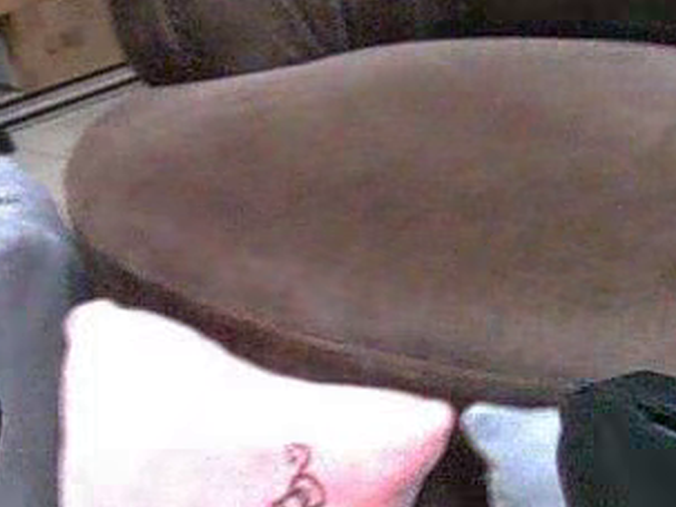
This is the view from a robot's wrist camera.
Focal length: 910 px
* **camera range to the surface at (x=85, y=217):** 71.1 centimetres.
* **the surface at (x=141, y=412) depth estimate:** 53.2 centimetres.
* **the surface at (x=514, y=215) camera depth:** 56.3 centimetres.
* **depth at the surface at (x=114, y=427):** 54.3 centimetres.
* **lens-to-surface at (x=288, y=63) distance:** 96.3 centimetres.
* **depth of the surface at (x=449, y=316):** 52.2 centimetres.
